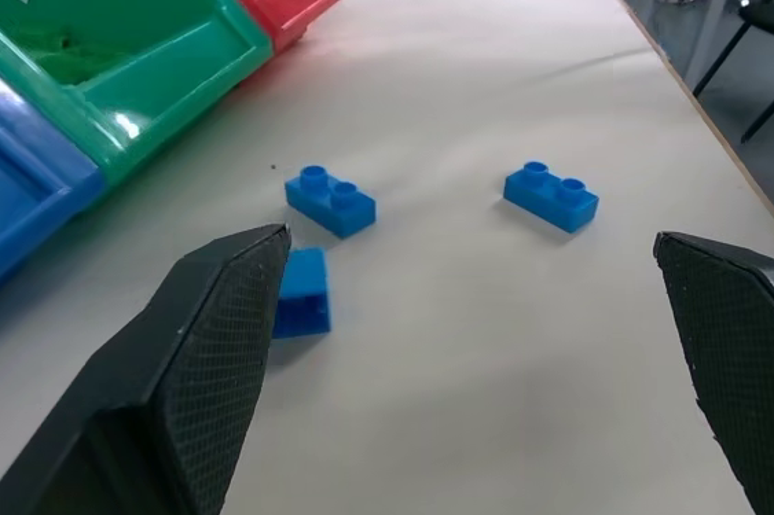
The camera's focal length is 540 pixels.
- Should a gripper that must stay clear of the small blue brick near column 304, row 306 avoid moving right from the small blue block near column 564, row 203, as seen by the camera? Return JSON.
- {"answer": "no"}
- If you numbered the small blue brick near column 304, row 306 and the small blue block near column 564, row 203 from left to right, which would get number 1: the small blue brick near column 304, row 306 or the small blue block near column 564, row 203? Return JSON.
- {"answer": "the small blue brick"}
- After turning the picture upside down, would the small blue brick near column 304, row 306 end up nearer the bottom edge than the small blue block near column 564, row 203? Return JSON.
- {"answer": "no"}
